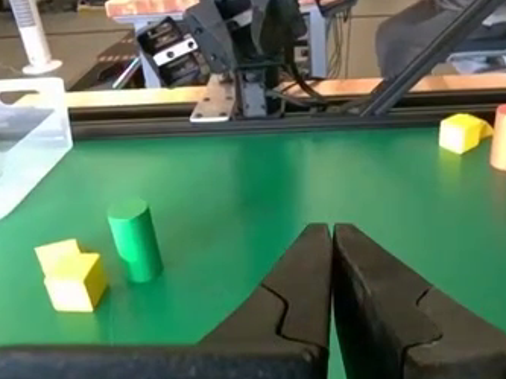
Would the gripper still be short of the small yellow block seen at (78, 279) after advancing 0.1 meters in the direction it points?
yes
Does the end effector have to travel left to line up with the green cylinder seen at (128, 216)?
yes
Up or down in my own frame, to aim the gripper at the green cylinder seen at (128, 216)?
Shift down.
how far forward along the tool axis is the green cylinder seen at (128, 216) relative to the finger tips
About 223 millimeters along the axis.
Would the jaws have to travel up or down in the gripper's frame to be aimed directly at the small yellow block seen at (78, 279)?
It's down in the gripper's frame.
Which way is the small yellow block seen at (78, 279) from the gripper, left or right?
Confirmed: left.
